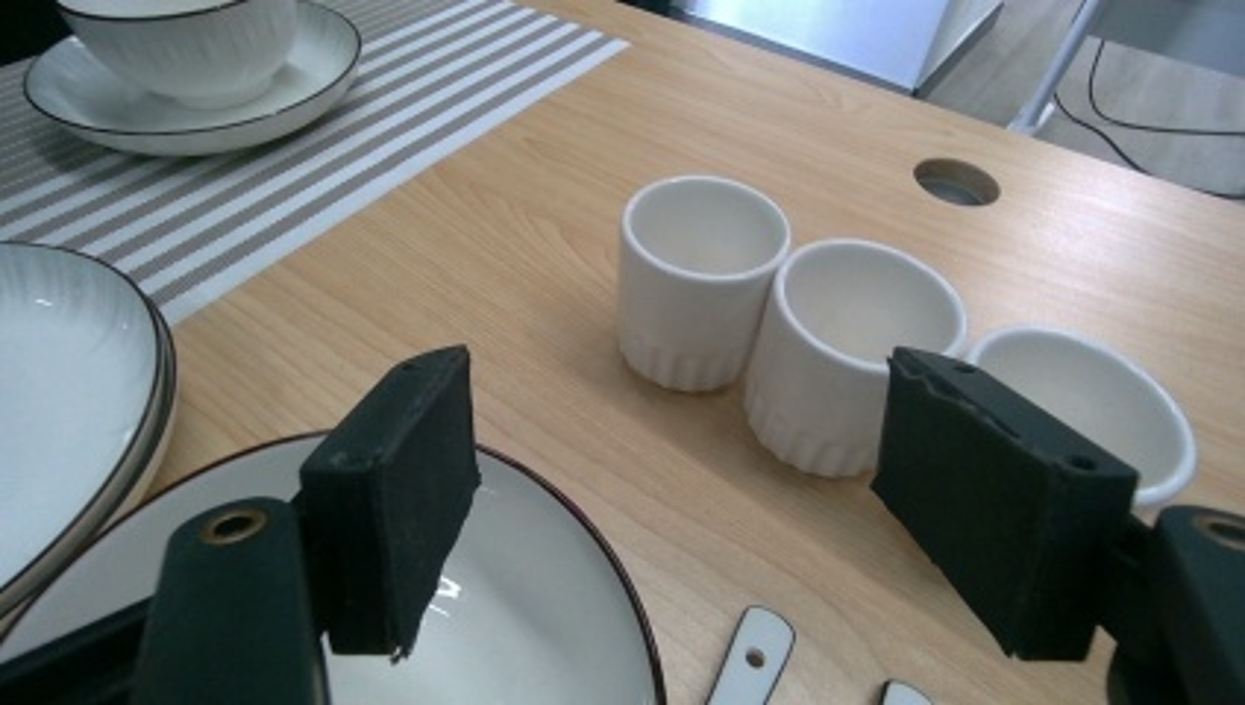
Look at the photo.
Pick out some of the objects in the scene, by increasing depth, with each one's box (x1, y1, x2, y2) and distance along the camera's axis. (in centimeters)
white plate: [0, 435, 664, 705]; 15.3 cm
metal cutlery handle: [708, 605, 796, 705]; 19.5 cm
white ceramic cup: [969, 326, 1195, 508]; 20.5 cm
white ceramic cup: [743, 241, 966, 476]; 20.7 cm
white plate: [0, 244, 176, 614]; 24.4 cm
white ceramic cup: [617, 176, 790, 391]; 27.3 cm
white bowl: [59, 0, 297, 109]; 33.2 cm
white plate: [26, 3, 361, 156]; 37.1 cm
gray striped placemat: [0, 0, 625, 323]; 43.6 cm

